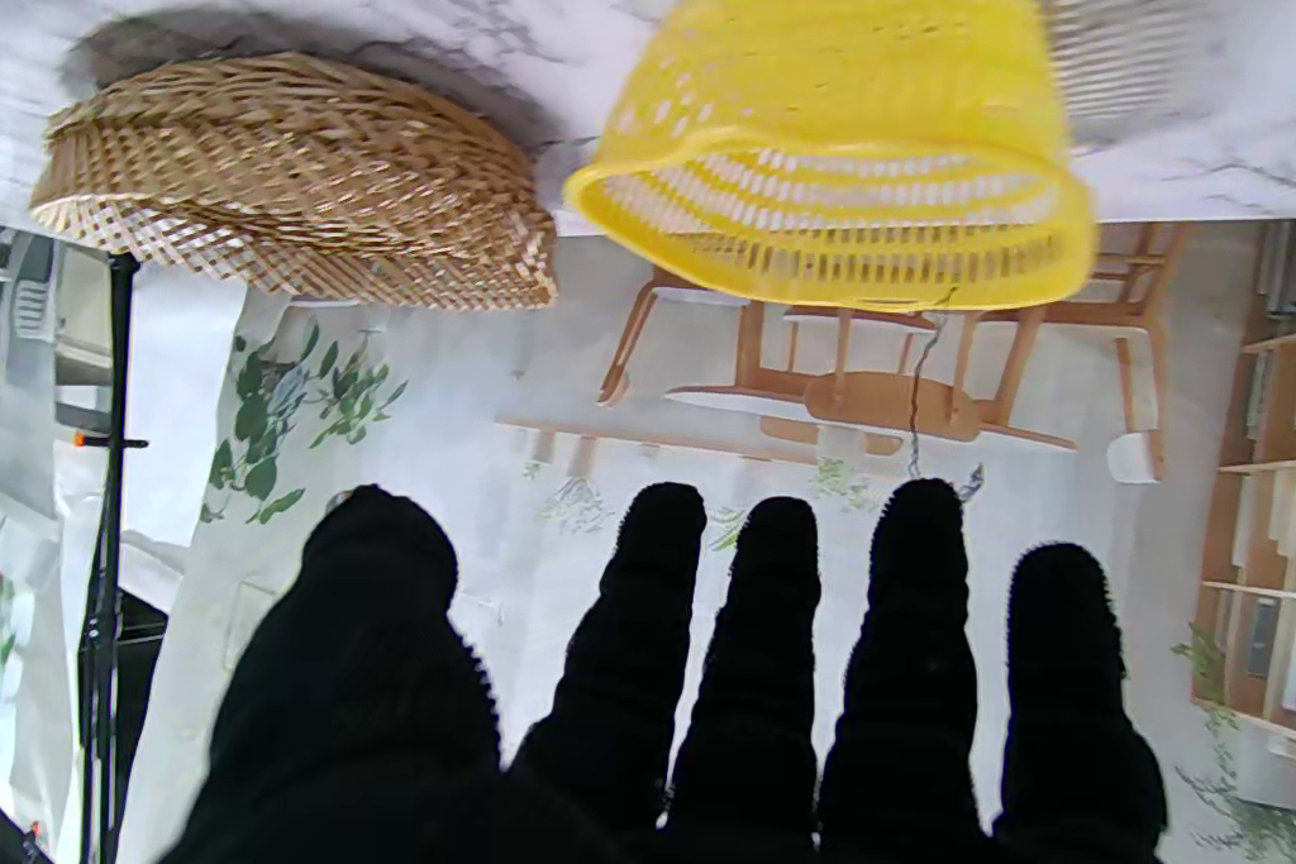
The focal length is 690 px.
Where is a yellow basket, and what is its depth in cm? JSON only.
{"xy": [818, 146], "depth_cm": 16.3}
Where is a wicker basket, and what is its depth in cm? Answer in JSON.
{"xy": [277, 171], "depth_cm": 27.5}
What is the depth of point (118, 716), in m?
1.227
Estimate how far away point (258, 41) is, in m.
0.286
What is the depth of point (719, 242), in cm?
31.4
